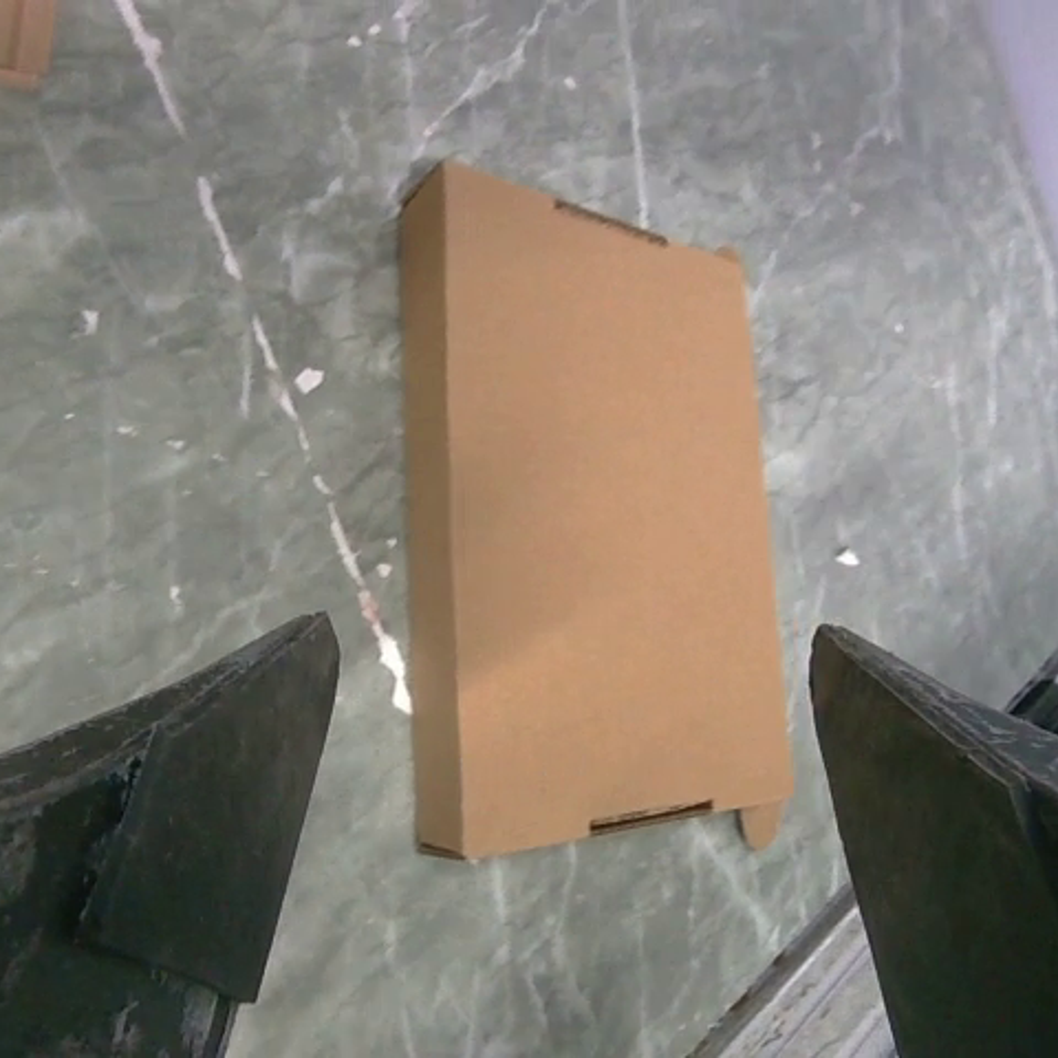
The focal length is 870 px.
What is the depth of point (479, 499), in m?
0.24
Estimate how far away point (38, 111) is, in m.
0.22
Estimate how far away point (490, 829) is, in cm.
22.9
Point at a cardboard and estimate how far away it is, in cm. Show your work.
Location: (598, 655)
Opposite edges: (580, 211), (606, 832)
Apparent size = √((606 − 580)² + (832 − 211)²) = 622 px
Real size ≈ 19.8 cm
Depth = focal length × real size / apparent size = 870 × 19.8 / 622 = 27.7 cm
